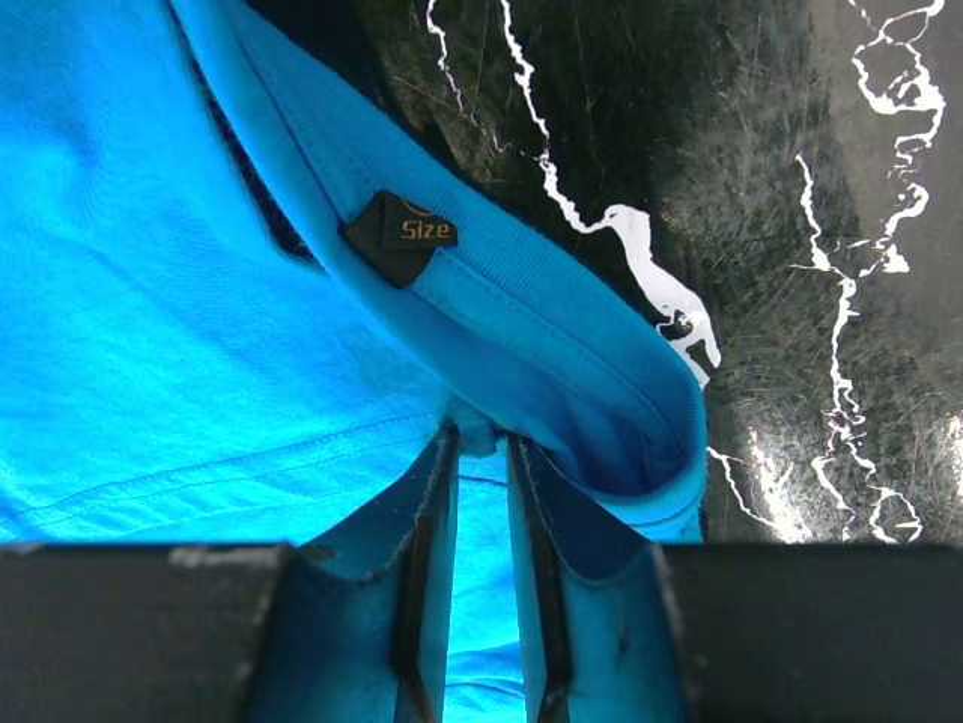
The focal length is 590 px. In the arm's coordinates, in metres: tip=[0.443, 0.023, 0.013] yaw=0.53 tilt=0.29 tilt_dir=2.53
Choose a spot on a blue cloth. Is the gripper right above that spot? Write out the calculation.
Blue cloth: at (205, 390)
Spot straight below the gripper: (480, 444)
Offset right in the picture ≈ -0.071 m
Offset up in the picture ≈ 0.011 m
Picture right, in the arm's axes = (cos(yaw), sin(yaw)) = (cos(0.53), sin(0.53)) = (0.863, 0.506)
Picture up, in the arm's axes = (-sin(yaw), cos(yaw)) = (-0.506, 0.863)
Move = offset right × picture right + offset up × picture up = -0.071 × (0.863, 0.506) + 0.011 × (-0.506, 0.863) = (-0.067, -0.026) m
Goal = tip + move = (0.443, 0.023) + (-0.067, -0.026) = (0.376, -0.003) m
Distance to move = √((-0.067)² + (-0.026)²) = 0.072 m
Lined up (within 0.02 m)? 0.072 ≥ 0.02, so no
